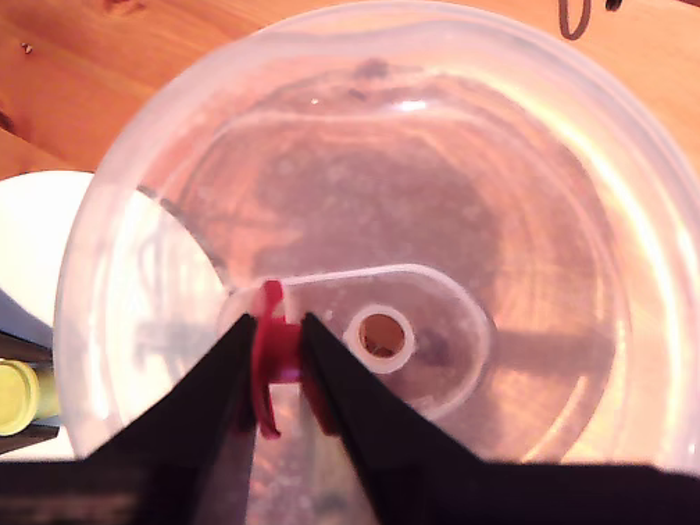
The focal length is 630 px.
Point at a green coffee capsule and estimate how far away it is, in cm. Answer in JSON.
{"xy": [7, 396], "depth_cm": 26.6}
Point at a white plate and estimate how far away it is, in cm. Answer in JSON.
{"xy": [7, 247], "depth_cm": 31.8}
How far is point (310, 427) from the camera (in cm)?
10.8
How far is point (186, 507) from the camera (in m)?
0.07
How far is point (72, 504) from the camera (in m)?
0.05
